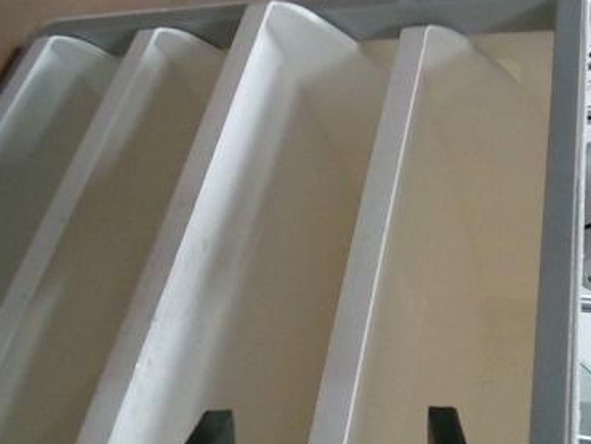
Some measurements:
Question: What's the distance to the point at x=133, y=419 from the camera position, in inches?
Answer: about 8.2 inches

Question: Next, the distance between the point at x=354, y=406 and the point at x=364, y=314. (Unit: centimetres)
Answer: about 3.0 centimetres

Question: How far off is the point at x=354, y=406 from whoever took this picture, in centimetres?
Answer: about 19.8 centimetres

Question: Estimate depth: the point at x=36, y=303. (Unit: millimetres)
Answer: about 255 millimetres

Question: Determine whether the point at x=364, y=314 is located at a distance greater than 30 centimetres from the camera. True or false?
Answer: false

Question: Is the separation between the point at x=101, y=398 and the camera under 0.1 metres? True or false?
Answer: false

